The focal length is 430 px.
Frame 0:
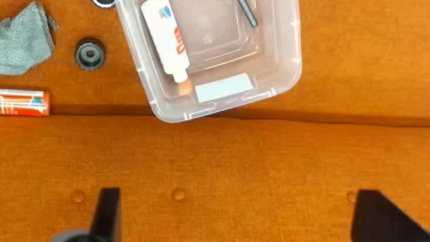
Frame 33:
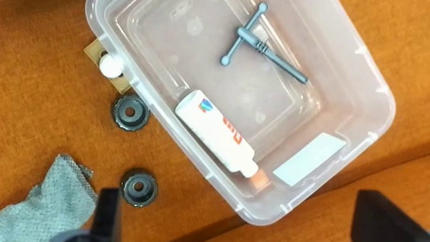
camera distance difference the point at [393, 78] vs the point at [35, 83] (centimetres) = 18.1
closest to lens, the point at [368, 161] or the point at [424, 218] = point at [424, 218]
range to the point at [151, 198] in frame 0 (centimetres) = 71.8
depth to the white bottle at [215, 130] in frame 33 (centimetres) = 64.6
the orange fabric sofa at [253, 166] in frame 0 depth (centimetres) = 83.0
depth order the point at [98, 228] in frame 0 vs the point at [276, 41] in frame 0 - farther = point at [276, 41] in frame 0
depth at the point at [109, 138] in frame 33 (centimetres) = 65.3
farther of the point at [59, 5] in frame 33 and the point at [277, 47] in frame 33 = point at [277, 47] in frame 33
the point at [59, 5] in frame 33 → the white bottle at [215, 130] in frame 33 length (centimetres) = 29.5
